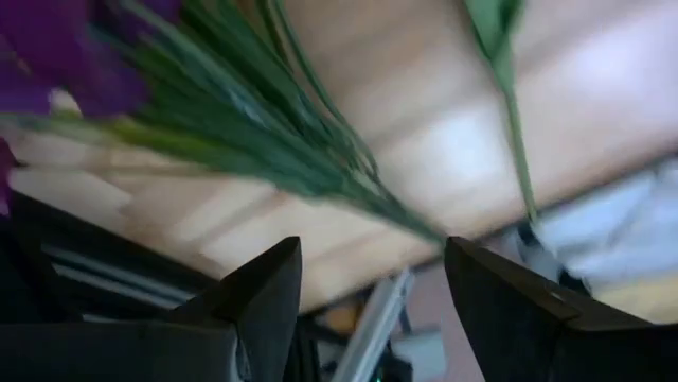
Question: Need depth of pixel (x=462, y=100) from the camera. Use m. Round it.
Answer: 0.17

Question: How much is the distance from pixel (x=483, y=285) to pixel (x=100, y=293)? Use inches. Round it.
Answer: 8

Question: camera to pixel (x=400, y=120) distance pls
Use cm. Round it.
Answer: 17

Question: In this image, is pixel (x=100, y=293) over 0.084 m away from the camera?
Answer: yes

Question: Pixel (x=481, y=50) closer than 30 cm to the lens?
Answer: yes

